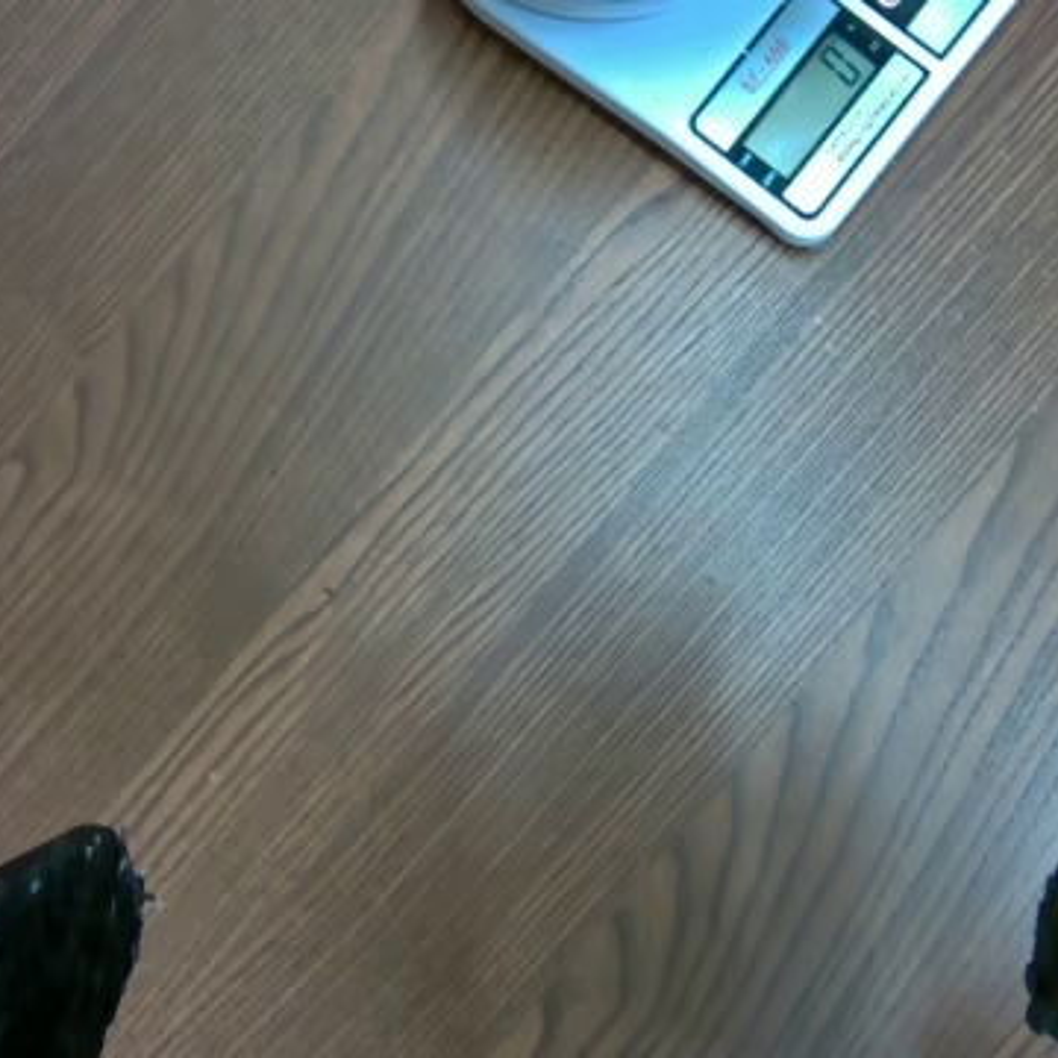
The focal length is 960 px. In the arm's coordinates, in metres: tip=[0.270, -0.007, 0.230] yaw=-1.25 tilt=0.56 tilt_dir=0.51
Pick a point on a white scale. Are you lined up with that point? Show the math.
White scale: at (783, 89)
Going straight down, the gripper lands at: (672, 690)
Gap right in the image ≈ 0.039 m
Gap up in the image ≈ 0.208 m
Image right, in the arm's axes = (cos(yaw), sin(yaw)) = (cos(-1.25), sin(-1.25)) = (0.315, -0.949)
Image up, in the arm's axes = (-sin(yaw), cos(yaw)) = (0.949, 0.315)
Move = gap right * image right + gap up * image up = 0.039 * (0.315, -0.949) + 0.208 * (0.949, 0.315) = (0.210, 0.029) m
Goal = tip + move = (0.270, -0.007) + (0.210, 0.029) = (0.480, 0.022) m
Distance to move = sqrt(0.210^2 + 0.029^2) = 0.212 m
Lined up (within 0.02 m)? 0.212 >= 0.02, so no
